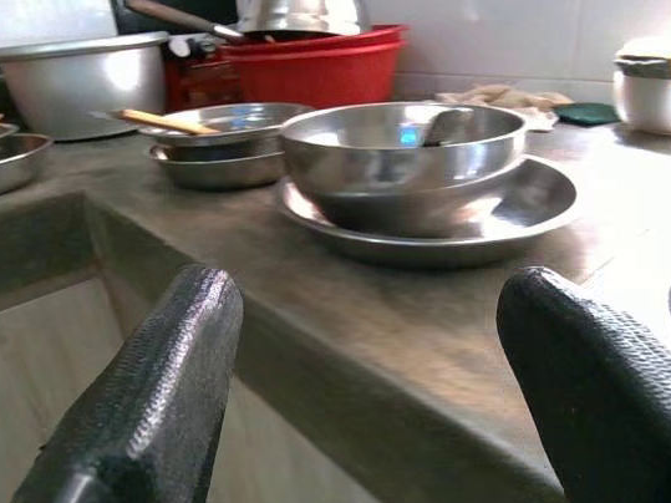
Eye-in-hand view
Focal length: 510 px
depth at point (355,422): 8.5 inches
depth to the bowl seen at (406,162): 9.7 inches
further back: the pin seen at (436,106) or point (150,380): pin not found
